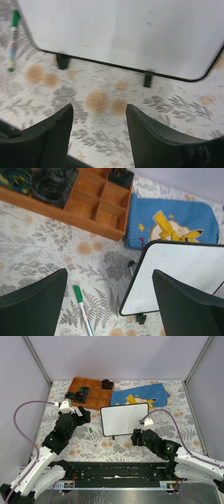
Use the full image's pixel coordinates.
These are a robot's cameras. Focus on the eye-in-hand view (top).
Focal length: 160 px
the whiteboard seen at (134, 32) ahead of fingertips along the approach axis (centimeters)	10.9
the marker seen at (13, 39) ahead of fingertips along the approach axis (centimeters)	22.5
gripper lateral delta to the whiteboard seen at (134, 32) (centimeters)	4.5 right
